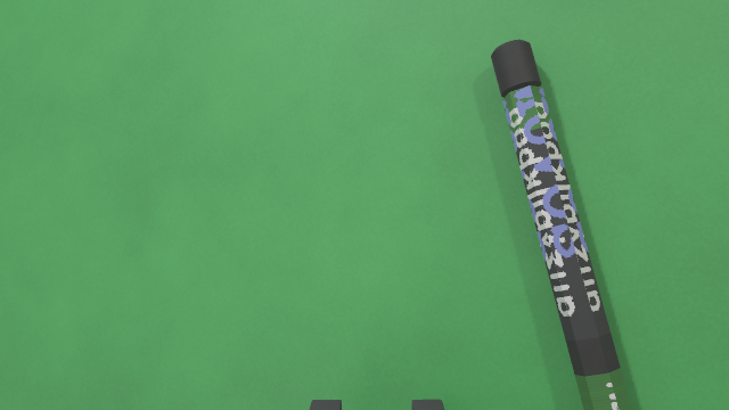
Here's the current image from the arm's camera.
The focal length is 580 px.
What's the range from the camera to the pencil at (559,230)? Answer: 132 mm
Looking at this photo, what's the depth of the spot at (57,130)? Answer: 209 mm
In this picture, how far from the camera is the spot at (295,105)? Answer: 172 mm
How far away does the spot at (429,298) sit from the point where this was shot? Answer: 152 mm
The spot at (382,211) is how far from the camera? Answer: 159 mm
The spot at (440,197) vs the spot at (242,121), which is nearer the lens? Answer: the spot at (440,197)
dist the spot at (440,197) to the pencil at (559,230)? Answer: 33 mm
Quick one: depth of the spot at (371,311)? Answer: 158 mm
